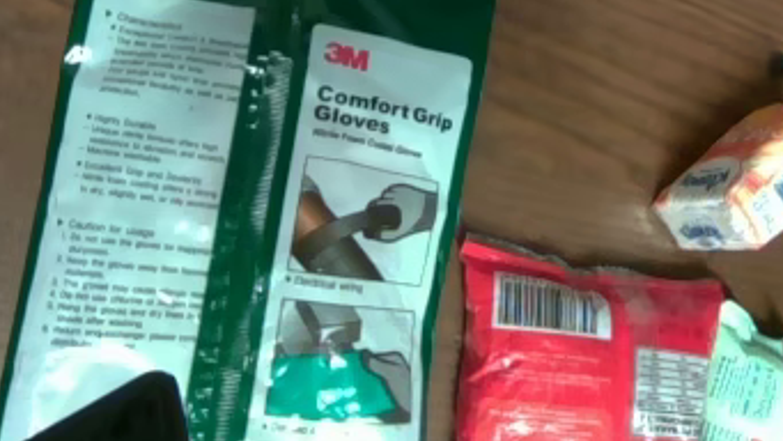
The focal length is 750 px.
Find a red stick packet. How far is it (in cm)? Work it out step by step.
Pixel: (582, 396)
Opposite edges: (458, 402), (701, 416)
Span in the image = √((701 − 458)² + (416 − 402)²) = 243 px
Actual span ≈ 9.1 cm
Depth = focal length × actual span ÷ span in the image = 750 × 9.1 ÷ 243 = 28.1 cm
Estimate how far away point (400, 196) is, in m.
0.27
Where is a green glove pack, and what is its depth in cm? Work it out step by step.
Pixel: (274, 51)
Opposite edges: (44, 179), (445, 256)
Span in the image = √((445 − 44)² + (256 − 179)²) = 408 px
Actual span ≈ 13.3 cm
Depth = focal length × actual span ÷ span in the image = 750 × 13.3 ÷ 408 = 24.4 cm
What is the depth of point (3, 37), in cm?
23.6
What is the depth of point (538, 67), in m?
0.30
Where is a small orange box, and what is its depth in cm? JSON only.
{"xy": [758, 175], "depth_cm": 27.6}
